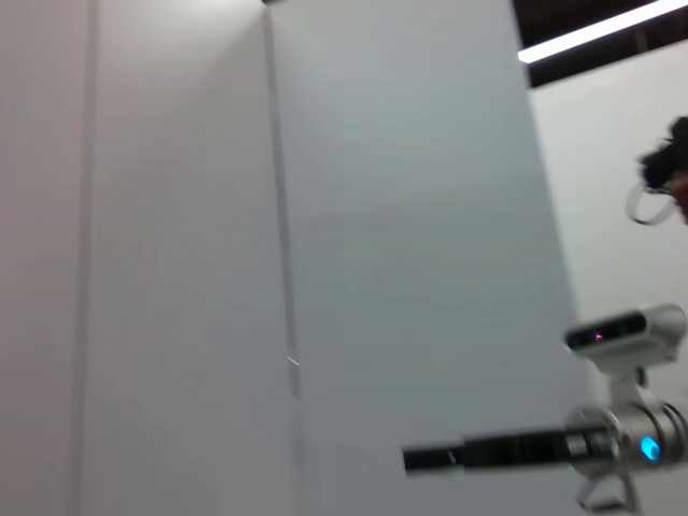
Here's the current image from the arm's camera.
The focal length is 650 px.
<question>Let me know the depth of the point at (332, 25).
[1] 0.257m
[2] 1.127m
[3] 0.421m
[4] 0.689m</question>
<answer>[2]</answer>
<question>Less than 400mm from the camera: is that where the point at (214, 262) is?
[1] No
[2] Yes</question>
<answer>[1]</answer>
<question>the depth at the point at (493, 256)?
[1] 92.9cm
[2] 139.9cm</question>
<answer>[1]</answer>
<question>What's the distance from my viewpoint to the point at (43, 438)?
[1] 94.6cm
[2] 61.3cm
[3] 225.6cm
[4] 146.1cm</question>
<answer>[2]</answer>
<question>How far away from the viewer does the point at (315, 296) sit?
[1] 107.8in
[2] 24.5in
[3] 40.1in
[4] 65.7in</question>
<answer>[3]</answer>
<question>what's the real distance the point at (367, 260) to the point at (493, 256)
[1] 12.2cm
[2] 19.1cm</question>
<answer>[2]</answer>
